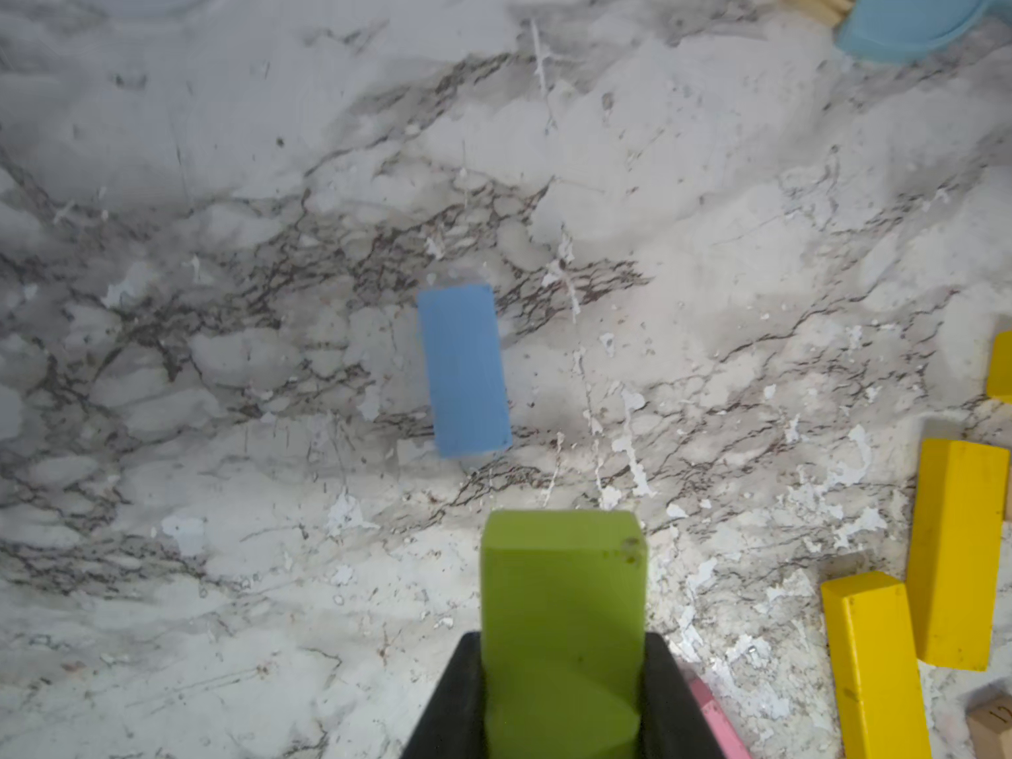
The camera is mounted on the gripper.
The real-world width of the blue block near (455, 311) is close to 2.8 cm.
Depth comparison of the yellow bar near (865, 602) and the green block near (561, 561): the farther is the yellow bar.
The actual distance between the green block near (561, 561) and the yellow bar near (865, 602) is close to 18.0 cm.
